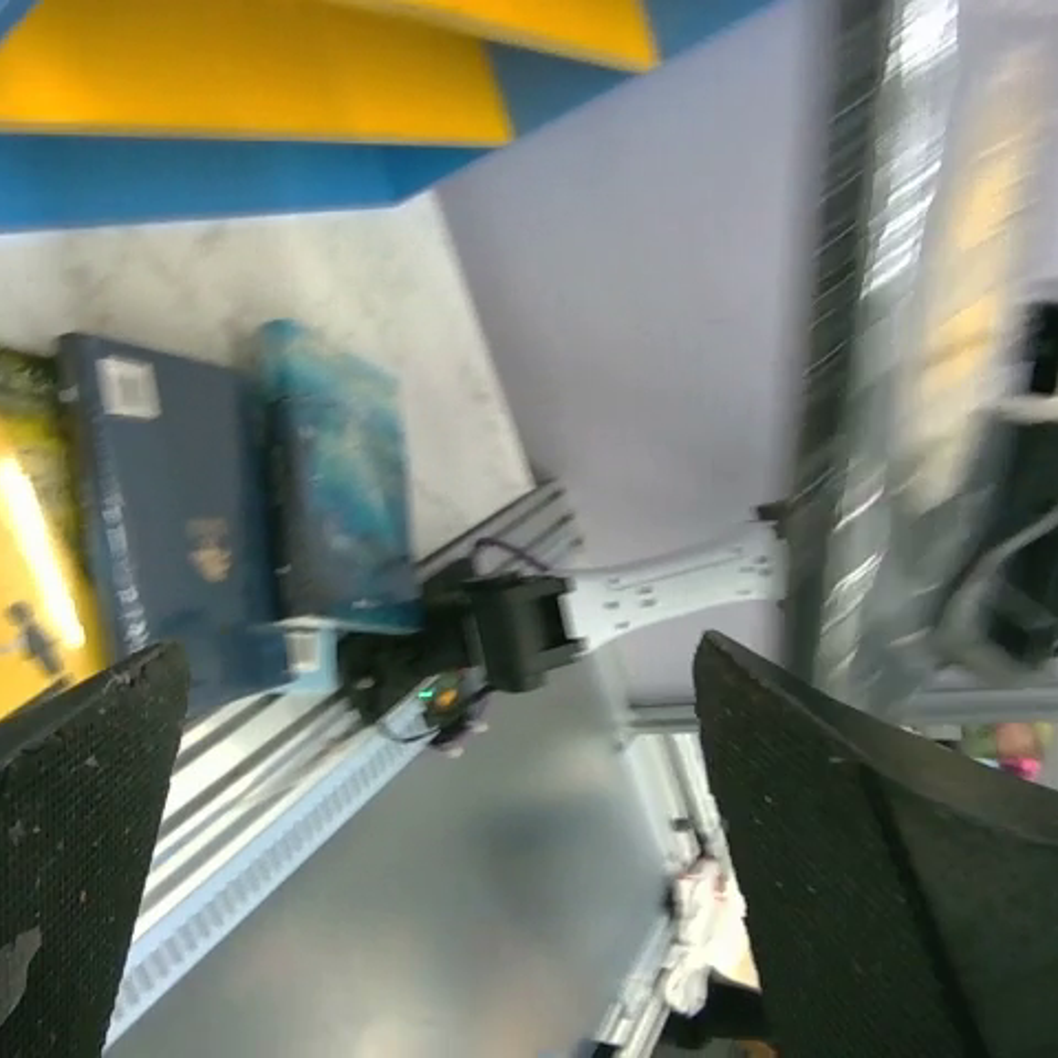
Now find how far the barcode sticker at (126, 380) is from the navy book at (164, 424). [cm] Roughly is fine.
4
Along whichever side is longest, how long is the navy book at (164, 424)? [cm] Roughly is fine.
22
